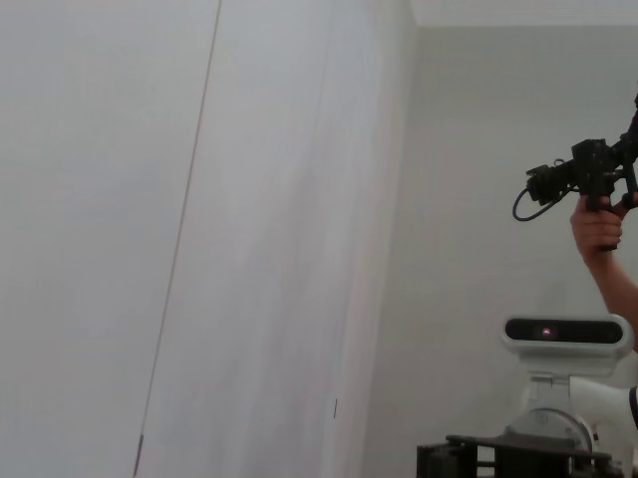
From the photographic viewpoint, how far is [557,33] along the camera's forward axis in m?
1.68

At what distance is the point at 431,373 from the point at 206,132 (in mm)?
1081

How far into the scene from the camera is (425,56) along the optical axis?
5.890 feet

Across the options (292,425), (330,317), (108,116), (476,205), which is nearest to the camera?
(108,116)

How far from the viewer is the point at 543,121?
1635mm

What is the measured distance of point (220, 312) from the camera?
0.77 meters

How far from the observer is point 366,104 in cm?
132.0

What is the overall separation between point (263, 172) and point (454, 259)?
2.961 ft

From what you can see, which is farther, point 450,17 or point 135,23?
point 450,17

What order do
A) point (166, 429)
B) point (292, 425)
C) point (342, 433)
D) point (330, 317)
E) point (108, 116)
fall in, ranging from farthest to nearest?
point (342, 433) → point (330, 317) → point (292, 425) → point (166, 429) → point (108, 116)

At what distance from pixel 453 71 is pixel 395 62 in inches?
11.54

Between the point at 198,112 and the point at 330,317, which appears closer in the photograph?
the point at 198,112

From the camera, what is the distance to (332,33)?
1078mm

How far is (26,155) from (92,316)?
0.517 feet

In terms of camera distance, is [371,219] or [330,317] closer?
[330,317]

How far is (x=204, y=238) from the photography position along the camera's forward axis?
2.363 feet

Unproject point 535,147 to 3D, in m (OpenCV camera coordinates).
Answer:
(0.593, -0.251, 1.625)

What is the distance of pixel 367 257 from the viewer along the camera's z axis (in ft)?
4.78

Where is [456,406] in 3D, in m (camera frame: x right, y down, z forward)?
(0.362, 0.417, 1.540)

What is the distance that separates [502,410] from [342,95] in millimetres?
876

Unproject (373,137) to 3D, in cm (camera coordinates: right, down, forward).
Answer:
(14.2, -24.2, 141.0)

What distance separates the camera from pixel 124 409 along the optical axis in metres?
0.60

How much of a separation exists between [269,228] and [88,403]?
0.40 m
